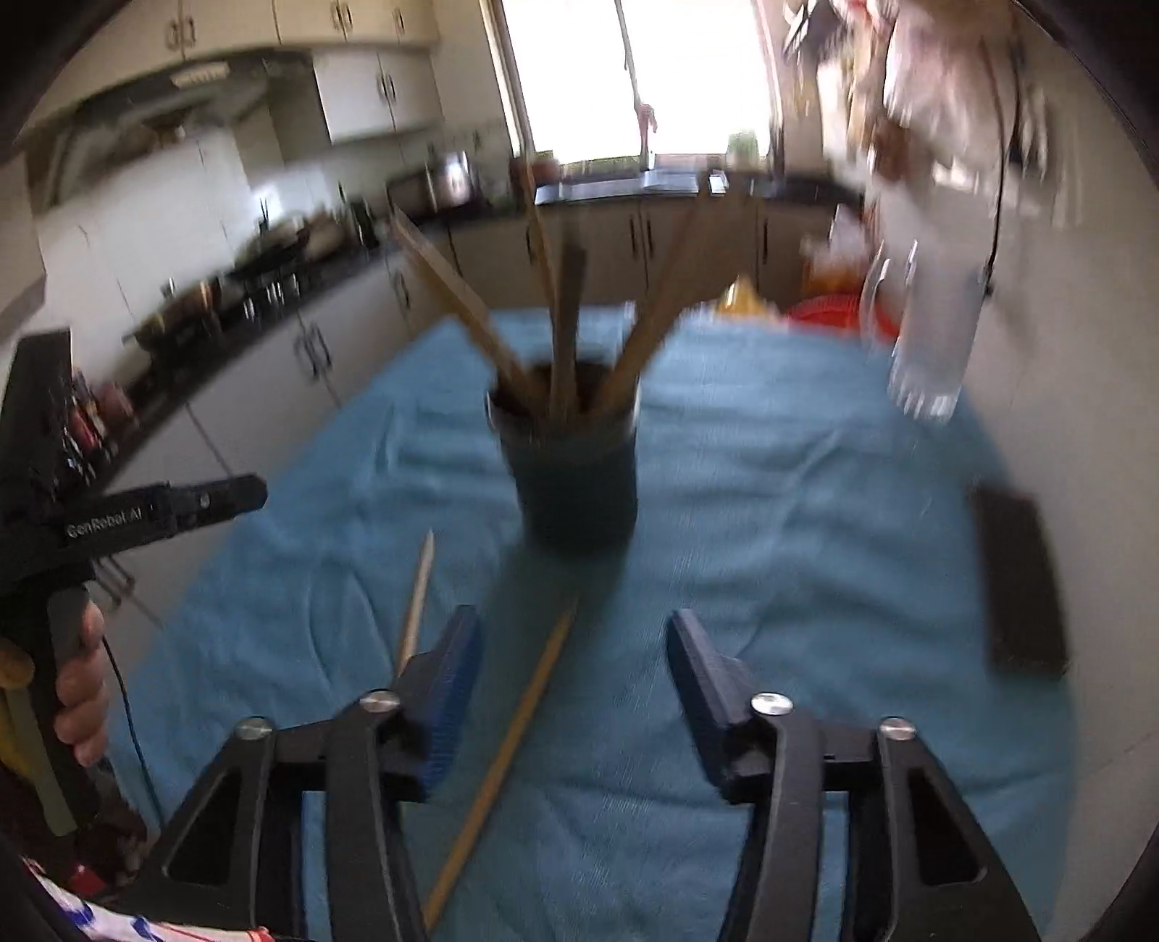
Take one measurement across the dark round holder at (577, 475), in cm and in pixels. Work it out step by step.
Real size ≈ 7.0 cm
Edge pixels: (510, 469), (635, 471)
Apparent size = sqrt((635 - 510)^2 + (471 - 469)^2) = 125 px
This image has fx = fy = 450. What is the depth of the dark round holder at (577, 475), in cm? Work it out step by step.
Distance from the camera = focal length * real size / apparent size = 450 * 7.0 / 125 = 25.2 cm
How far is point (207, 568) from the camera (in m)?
0.318
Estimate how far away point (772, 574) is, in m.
0.243
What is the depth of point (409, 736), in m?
0.072
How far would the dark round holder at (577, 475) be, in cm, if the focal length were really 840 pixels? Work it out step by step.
Distance from the camera = focal length * real size / apparent size = 840 * 7.0 / 125 = 47.0 cm
